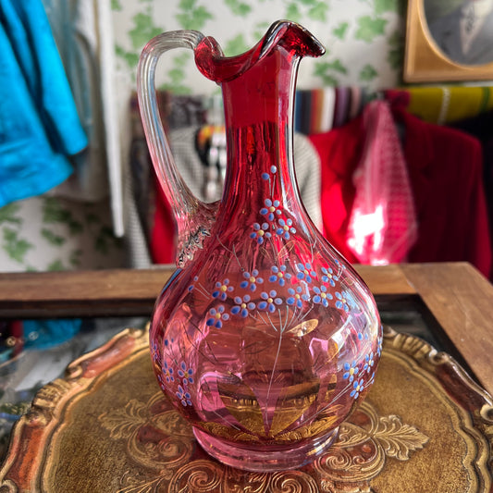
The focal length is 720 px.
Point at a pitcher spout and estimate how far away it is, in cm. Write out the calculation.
Pixel: (257, 53)
Opposite edges: (197, 66), (314, 36)
Size in the image = √((314 − 197)² + (66 − 36)²) = 121 px
True size ≈ 5.9 cm
Distance = focal length × true size ÷ size in the image = 720 × 5.9 ÷ 121 = 35.1 cm
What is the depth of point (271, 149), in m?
0.379
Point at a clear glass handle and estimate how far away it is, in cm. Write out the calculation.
Pixel: (161, 151)
Opposite edges: (154, 38), (191, 258)
Size in the image = √((191 − 154)² + (258 − 38)²) = 223 px
True size ≈ 12.4 cm
Distance = focal length × true size ÷ size in the image = 720 × 12.4 ÷ 223 = 40.0 cm
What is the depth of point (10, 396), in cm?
49.0
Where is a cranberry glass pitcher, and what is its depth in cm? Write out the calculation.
Pixel: (256, 277)
Opposite edges: (212, 40), (278, 469)
Size in the image = √((278 − 212)² + (469 − 40)²) = 434 px
True size ≈ 22.8 cm
Distance = focal length × true size ÷ size in the image = 720 × 22.8 ÷ 434 = 37.8 cm
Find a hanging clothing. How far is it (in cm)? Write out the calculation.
Pixel: (430, 188)
Opposite edges: (310, 138), (487, 219)
Size in the image = √((487 − 310)² + (219 − 138)²) = 195 px
True size ≈ 30.5 cm
Distance = focal length × true size ÷ size in the image = 720 × 30.5 ÷ 195 = 112.6 cm
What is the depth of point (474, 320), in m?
0.542
